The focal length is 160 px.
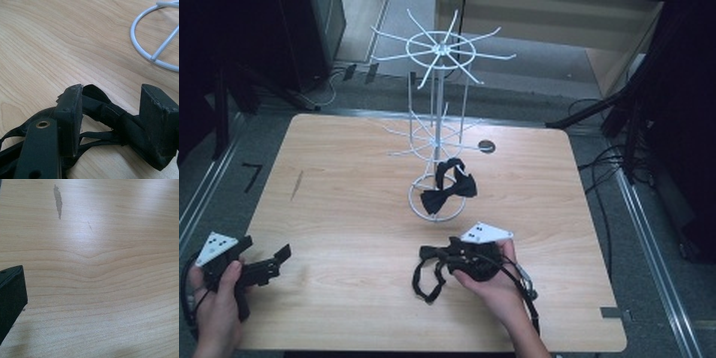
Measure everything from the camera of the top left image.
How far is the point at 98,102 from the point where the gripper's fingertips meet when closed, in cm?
1.5

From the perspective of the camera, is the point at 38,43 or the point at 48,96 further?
the point at 38,43

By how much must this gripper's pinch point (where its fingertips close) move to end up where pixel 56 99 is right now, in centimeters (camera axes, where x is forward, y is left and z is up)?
(5.8, 4.9, -0.4)

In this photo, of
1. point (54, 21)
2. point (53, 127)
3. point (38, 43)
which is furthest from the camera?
point (54, 21)

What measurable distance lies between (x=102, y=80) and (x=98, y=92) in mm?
23

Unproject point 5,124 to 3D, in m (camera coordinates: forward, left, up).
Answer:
(0.163, 0.082, -0.034)

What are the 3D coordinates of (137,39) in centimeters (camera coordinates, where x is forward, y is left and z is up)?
(19.9, -6.0, 6.3)

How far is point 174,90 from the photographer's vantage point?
0.493 ft

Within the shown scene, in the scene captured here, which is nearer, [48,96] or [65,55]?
[48,96]

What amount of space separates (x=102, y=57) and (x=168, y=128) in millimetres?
134

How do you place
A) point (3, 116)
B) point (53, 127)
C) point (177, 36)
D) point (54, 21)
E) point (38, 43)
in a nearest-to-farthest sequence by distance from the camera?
point (53, 127)
point (3, 116)
point (177, 36)
point (38, 43)
point (54, 21)

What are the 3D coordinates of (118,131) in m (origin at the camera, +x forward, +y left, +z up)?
(0.123, -0.022, -0.032)

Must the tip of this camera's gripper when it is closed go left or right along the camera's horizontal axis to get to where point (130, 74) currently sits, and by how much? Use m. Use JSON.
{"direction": "right", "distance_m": 0.028}

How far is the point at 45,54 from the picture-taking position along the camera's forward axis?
0.701 feet

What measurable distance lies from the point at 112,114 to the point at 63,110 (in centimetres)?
6.0

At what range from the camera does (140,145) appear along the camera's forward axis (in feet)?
0.335

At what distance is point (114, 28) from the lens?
0.722ft

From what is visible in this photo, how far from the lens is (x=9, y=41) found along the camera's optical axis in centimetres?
24.4

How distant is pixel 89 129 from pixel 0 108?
0.330ft

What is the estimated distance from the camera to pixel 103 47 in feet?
0.660

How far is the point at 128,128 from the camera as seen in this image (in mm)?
112

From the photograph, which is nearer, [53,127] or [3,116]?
[53,127]

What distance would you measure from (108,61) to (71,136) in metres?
0.129

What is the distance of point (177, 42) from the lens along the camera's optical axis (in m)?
0.184

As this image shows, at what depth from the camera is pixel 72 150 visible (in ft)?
0.244

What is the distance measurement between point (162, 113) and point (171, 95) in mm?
88

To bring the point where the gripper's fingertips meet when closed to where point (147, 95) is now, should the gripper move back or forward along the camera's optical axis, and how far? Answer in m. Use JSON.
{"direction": "back", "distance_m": 0.024}
